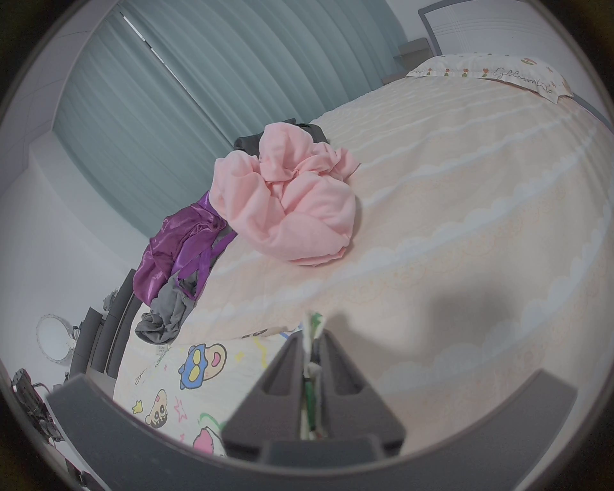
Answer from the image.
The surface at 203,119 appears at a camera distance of 93 cm.
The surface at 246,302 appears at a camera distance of 17 cm.
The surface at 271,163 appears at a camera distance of 14 cm.
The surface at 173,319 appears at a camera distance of 21 cm.
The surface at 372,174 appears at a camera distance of 19 cm.
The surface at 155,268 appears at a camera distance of 22 cm.
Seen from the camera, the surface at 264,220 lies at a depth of 13 cm.
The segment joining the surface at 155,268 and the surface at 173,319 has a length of 9 cm.
